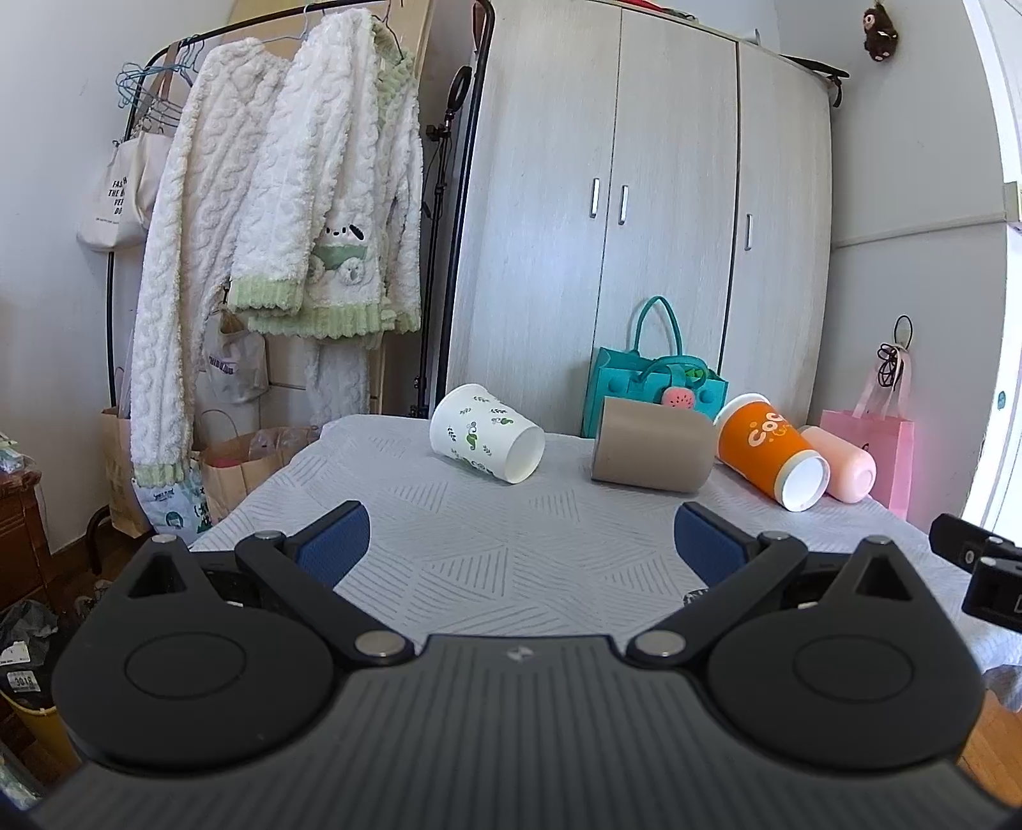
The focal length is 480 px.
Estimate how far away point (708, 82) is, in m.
1.021
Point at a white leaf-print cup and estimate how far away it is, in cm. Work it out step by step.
Position in the image: (487, 442)
Edge pixels: (434, 410), (543, 454)
Size in the image = sqrt((543 - 434)**2 + (454 - 410)**2) = 118 px
True size ~ 10.2 cm
Depth = focal length * true size / size in the image = 480 * 10.2 / 118 = 41.5 cm
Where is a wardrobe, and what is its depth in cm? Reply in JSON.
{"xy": [639, 224], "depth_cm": 109.6}
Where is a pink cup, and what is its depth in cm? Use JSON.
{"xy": [842, 471], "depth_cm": 41.4}
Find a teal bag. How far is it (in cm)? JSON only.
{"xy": [652, 384], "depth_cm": 96.2}
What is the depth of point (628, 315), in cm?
113.8
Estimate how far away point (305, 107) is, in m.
0.600
